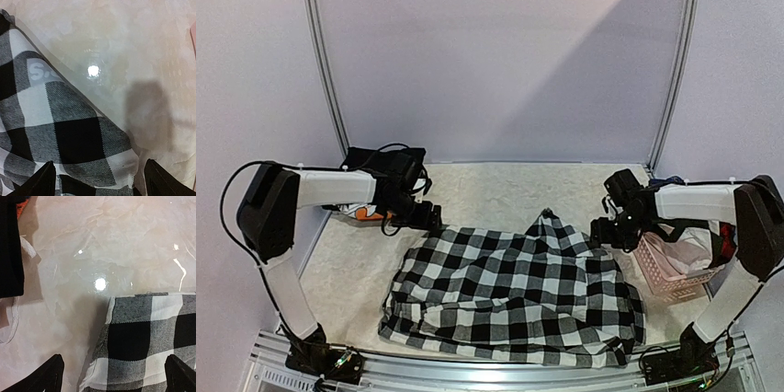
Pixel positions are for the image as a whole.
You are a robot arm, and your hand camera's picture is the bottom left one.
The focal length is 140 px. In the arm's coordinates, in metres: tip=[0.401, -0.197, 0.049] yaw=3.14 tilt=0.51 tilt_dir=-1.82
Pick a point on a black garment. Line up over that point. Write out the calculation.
Black garment: at (0, 245)
Where the gripper would land: (109, 347)
Offset right in the image: about -0.081 m
Offset up in the image: about 0.083 m
Image right, in the arm's axes = (cos(yaw), sin(yaw)) = (cos(3.14), sin(3.14)) = (-1.000, 0.002)
Image up, in the arm's axes = (-sin(yaw), cos(yaw)) = (-0.002, -1.000)
Move = offset right * image right + offset up * image up = -0.081 * (-1.000, 0.002) + 0.083 * (-0.002, -1.000) = (0.081, -0.083) m
New position = tip + move = (0.401, -0.197) + (0.081, -0.083) = (0.482, -0.280) m
Length of the move = sqrt(0.081^2 + (-0.083)^2) = 0.116 m
Lined up before the move (within 0.02 m)? 0.116 >= 0.02, so no
